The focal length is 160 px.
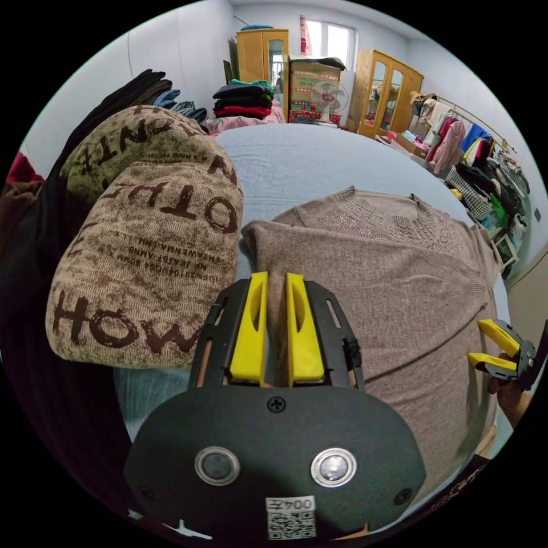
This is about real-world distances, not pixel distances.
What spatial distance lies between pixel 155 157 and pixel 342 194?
0.930ft

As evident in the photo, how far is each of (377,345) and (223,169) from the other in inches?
10.04

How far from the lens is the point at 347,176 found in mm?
292

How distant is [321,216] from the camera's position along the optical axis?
0.224m

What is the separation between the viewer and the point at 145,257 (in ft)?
0.330

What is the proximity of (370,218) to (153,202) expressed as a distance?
0.291 metres

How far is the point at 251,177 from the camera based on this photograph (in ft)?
0.932

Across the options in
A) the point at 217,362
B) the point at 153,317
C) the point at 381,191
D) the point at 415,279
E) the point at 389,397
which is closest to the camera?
the point at 217,362

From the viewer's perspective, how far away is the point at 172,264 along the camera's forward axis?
4.44 inches

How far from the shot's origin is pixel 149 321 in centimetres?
9.3

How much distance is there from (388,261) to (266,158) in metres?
0.344

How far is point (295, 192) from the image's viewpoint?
0.260 meters

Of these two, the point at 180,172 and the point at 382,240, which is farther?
the point at 382,240

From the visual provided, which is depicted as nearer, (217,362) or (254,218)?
(217,362)

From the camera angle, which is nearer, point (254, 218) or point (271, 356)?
point (271, 356)

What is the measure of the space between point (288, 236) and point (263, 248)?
0.121 feet

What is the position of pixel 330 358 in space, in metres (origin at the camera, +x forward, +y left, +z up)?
(0.066, -0.024, -0.036)

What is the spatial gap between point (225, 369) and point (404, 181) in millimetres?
545

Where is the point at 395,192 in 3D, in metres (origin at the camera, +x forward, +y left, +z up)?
(0.278, -0.273, 0.199)

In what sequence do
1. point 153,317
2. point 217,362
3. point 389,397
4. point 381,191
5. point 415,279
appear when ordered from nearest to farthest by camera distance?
1. point 217,362
2. point 153,317
3. point 389,397
4. point 415,279
5. point 381,191

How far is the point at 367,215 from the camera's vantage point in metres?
0.233

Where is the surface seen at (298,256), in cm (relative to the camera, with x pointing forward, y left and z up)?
(18.6, -2.5, 2.7)

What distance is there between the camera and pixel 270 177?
284 mm
